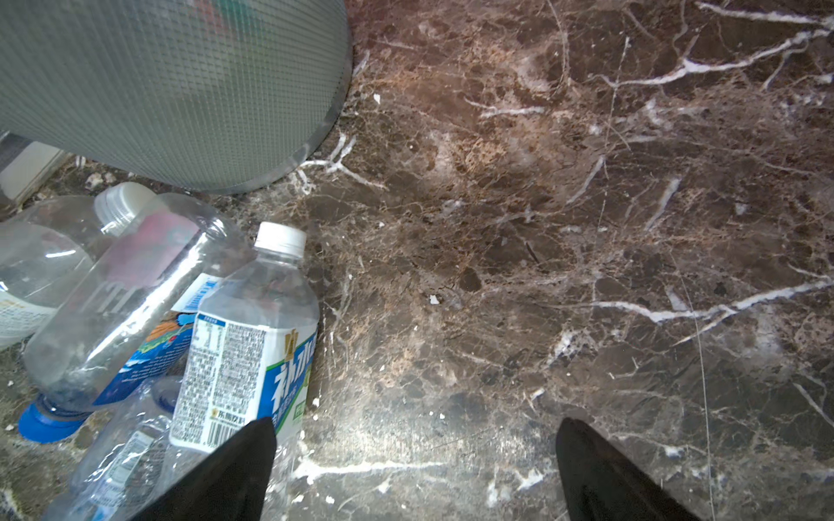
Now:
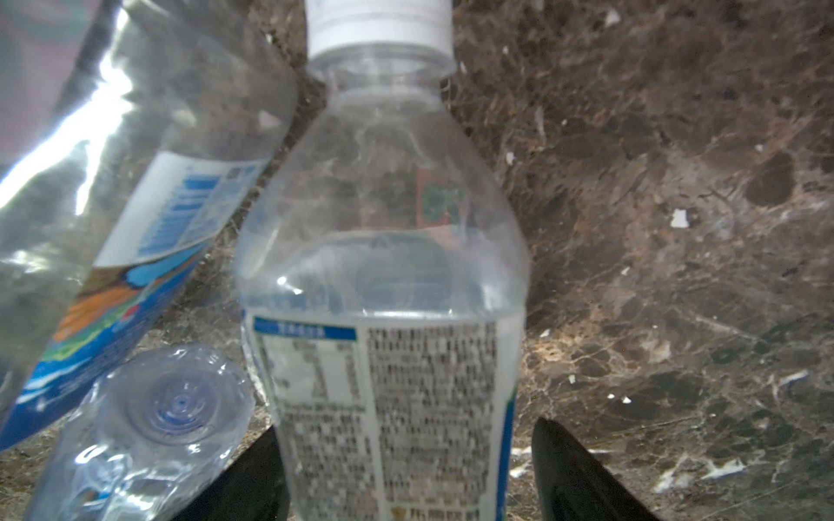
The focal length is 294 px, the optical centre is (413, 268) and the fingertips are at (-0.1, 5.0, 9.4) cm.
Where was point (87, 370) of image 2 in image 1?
[146, 368]
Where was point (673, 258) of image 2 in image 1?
[438, 320]
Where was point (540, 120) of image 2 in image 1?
[360, 261]
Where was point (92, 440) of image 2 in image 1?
[136, 407]
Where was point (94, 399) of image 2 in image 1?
[141, 390]
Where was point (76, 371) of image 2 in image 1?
[143, 364]
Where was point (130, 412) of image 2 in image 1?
[156, 397]
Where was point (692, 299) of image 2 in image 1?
[456, 342]
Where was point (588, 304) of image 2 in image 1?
[401, 348]
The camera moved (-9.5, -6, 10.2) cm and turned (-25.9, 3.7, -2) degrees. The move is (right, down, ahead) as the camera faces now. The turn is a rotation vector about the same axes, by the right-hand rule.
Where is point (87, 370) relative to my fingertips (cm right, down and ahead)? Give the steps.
Same point in image 1: (146, 368)
Lens distortion: small
Corrected for the turn = (146, 368) rotated by (25.9, -3.7, 2) degrees = (121, 223)
Disparity in y = 223 - 370 = -147 px
Pixels from centre = 223 - 268 = -45 px
Depth = (focal length × move down - pixels from centre × move ahead) / disparity = (294 × (-6) - (-45) × 10.2) / (-147) = (-1764 - (-459)) / (-147) = -1305 / (-147) = 8.9 cm
Right of the camera ≈ -10.0 cm
Down from the camera ≈ 2.8 cm
From the fingertips = (right, down, depth) - fingertips = (-10.0, 2.8, 8.9) - (-0.1, 5.0, 9.4) = (-9.9, -2.2, -0.5) cm
Is that point where the fingertips would close? no
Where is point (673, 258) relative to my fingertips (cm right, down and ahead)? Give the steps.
Same point in image 1: (438, 320)
Lens distortion: small
Corrected for the turn = (438, 320) rotated by (25.9, -3.7, 2) degrees = (420, 185)
Disparity in x = 420 - 673 = -253 px
Pixels from centre = 420 - 413 = 7 px
Depth = (focal length × move right - pixels from centre × move ahead) / disparity = (294 × (-9.5) - 7 × 10.2) / (-253) = (-2793 - 71.4) / (-253) = -2864.4 / (-253) = 11.3 cm
Right of the camera = (x - centre x) × depth / focal length = (673 - 413) × 11.3 / 294 = 10.0 cm
Down from the camera = (y - centre y) × depth / focal length = (258 - 268) × 11.3 / 294 = -0.4 cm
From the fingertips = (right, down, depth) - fingertips = (10.0, -0.4, 11.3) - (-0.1, 5.0, 9.4) = (10.1, -5.4, 1.9) cm
Is that point where the fingertips would close? no
